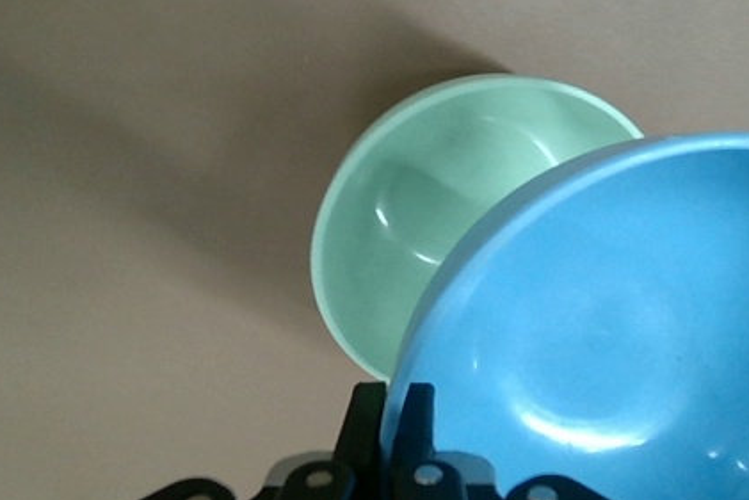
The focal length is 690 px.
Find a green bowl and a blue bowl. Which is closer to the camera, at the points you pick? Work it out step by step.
Green bowl: at (459, 145), depth: about 28.5 cm
Blue bowl: at (712, 328), depth: about 18.2 cm
Compare the depths: 18.2 < 28.5
Answer: blue bowl
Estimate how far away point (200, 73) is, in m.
0.260
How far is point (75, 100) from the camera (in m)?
0.254
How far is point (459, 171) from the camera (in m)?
0.292
